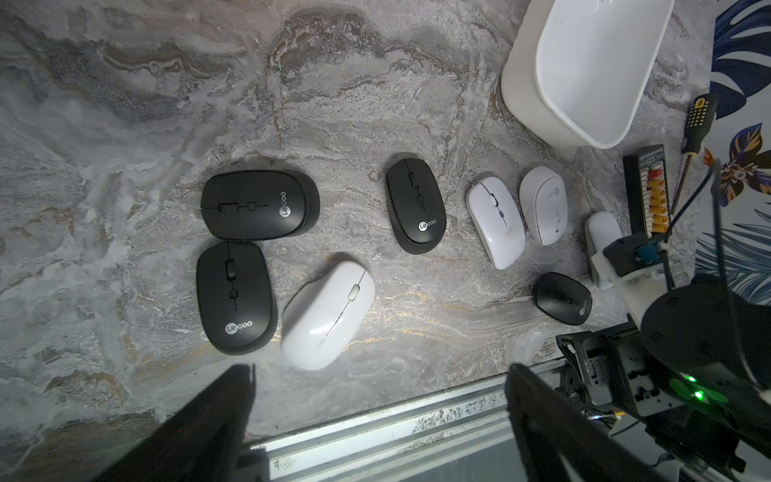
1. If the gripper heads right from where it is now, is it moving away from the white mouse at 496,218?
A: Yes
B: No
B
2. Hey, the gripper's getting a bit close to the black mouse at 255,205 — which way should it scoot sideways to back off?
A: right
B: left
A
3. To get to the white mouse at 496,218 in this view, which way must the mice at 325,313 slide, left or right?
A: right
B: left
A
4. Moving the mice toward the white mouse at 496,218: up or down, as seen in the picture?
A: up
B: down
A
5. Going by the picture alone, is the mice up or down from the black mouse at 255,205? Choose one.
A: down
B: up
A
